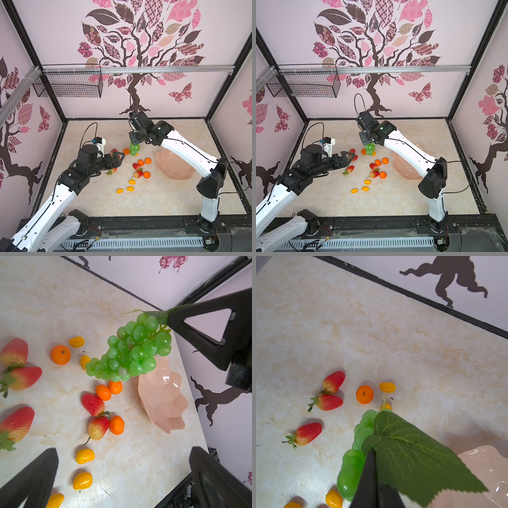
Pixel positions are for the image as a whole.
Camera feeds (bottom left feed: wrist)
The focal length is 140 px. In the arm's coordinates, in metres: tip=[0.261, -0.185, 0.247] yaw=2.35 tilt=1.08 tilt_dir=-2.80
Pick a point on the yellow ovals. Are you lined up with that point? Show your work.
Yellow ovals: pixel (85, 455)
Going straight down, the gripper lands at: (44, 452)
Offset right in the picture ≈ 0.074 m
Offset up in the picture ≈ -0.004 m
Picture right, in the arm's axes = (cos(yaw), sin(yaw)) = (cos(2.35), sin(2.35)) = (-0.703, 0.711)
Picture up, in the arm's axes = (-sin(yaw), cos(yaw)) = (-0.711, -0.703)
Move = offset right · picture right + offset up · picture up = 0.074 · (-0.703, 0.711) + (-0.004) · (-0.711, -0.703) = (-0.049, 0.055) m
Target = tip + move = (0.261, -0.185) + (-0.049, 0.055) = (0.212, -0.130) m
Distance to move = √((-0.049)² + 0.055²) = 0.074 m
Lined up (within 0.02 m)? 0.074 ≥ 0.02, so no
